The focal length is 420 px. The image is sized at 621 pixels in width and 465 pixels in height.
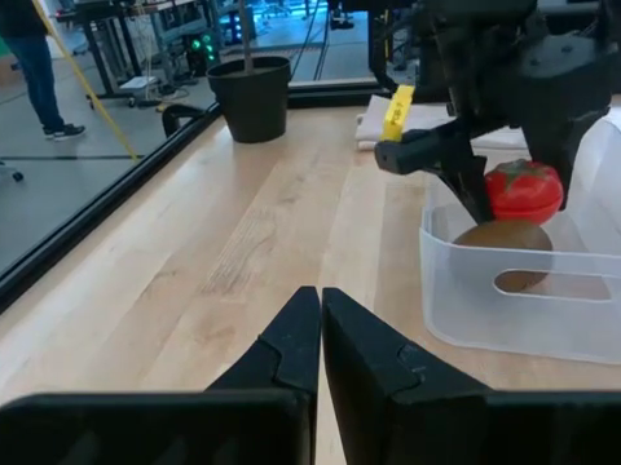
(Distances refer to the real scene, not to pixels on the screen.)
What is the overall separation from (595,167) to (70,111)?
4678 millimetres

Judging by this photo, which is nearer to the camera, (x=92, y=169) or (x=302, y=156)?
(x=302, y=156)

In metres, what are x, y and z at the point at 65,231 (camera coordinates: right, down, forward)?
(-0.249, -0.001, 0.409)

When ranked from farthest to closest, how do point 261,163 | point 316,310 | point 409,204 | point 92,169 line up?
point 92,169 > point 261,163 > point 409,204 > point 316,310

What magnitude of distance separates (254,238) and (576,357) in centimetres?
26.0

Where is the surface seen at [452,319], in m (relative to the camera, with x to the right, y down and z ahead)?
(0.086, 0.054, 0.261)

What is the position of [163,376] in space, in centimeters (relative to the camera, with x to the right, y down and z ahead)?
(-9.5, 9.4, 26.5)

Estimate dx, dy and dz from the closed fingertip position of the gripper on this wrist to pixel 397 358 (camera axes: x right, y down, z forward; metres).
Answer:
(0.011, 0.000, -0.041)

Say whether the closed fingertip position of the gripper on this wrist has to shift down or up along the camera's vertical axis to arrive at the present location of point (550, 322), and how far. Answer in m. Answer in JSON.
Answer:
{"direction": "down", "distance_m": 0.032}

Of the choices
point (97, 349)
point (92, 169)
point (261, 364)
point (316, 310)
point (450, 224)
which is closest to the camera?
point (261, 364)

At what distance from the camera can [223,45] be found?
4.738 metres

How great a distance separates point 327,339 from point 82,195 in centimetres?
273.0

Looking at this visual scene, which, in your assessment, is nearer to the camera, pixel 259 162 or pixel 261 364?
pixel 261 364

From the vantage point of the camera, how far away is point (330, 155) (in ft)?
1.750

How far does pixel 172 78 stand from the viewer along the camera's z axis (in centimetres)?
441.2

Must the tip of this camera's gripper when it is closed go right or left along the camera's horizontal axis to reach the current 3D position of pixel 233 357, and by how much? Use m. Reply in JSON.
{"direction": "left", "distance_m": 0.054}

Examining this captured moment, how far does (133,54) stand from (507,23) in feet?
15.852

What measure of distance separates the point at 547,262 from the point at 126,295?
0.982 ft

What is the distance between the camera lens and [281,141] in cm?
59.3

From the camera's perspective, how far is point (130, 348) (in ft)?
0.943

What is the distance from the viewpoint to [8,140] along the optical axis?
11.450 ft

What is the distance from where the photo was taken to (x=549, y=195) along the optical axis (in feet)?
0.992

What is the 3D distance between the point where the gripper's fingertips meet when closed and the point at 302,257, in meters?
0.250

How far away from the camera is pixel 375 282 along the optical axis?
32.6 centimetres

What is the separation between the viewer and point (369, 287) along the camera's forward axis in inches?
12.68

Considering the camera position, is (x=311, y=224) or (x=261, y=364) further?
(x=311, y=224)

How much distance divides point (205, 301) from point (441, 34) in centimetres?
25.2
